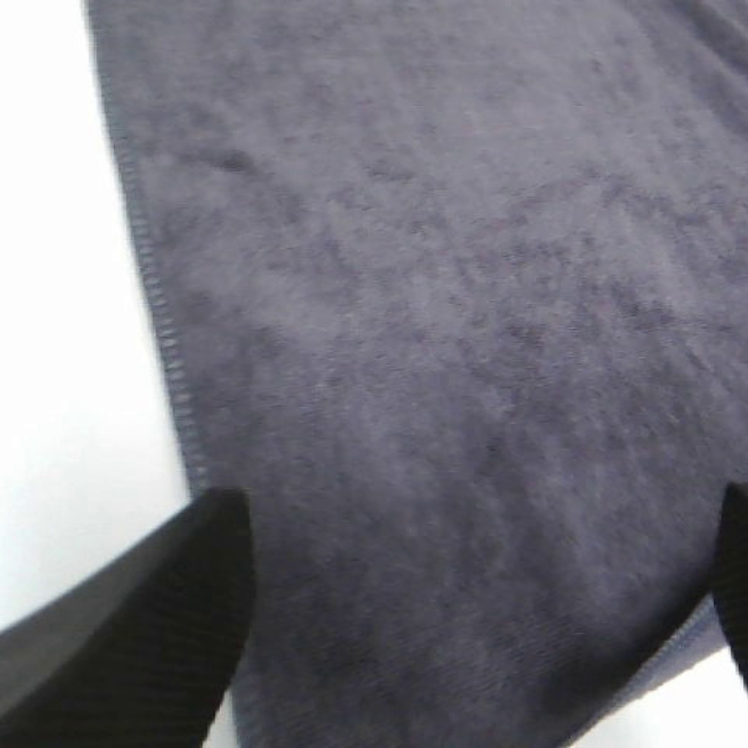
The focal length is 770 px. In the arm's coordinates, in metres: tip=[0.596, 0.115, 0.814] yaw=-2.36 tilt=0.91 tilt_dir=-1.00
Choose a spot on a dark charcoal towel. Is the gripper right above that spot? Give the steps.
Dark charcoal towel: pixel (511, 276)
Going straight down, the gripper lands at: (384, 630)
Error right in the picture ≈ 0.036 m
Error up in the picture ≈ 0.115 m
Picture right, in the arm's axes = (cos(yaw), sin(yaw)) = (cos(-2.36), sin(-2.36)) = (-0.710, -0.704)
Picture up, in the arm's axes = (-sin(yaw), cos(yaw)) = (0.704, -0.710)
Move = error right · picture right + error up · picture up = 0.036 · (-0.710, -0.704) + 0.115 · (0.704, -0.710) = (0.055, -0.107) m
Goal = tip + move = (0.596, 0.115) + (0.055, -0.107) = (0.651, 0.008) m
Length of the move = √(0.055² + (-0.107)²) = 0.120 m
Lined up (within 0.02 m)? 0.120 ≥ 0.02, so no
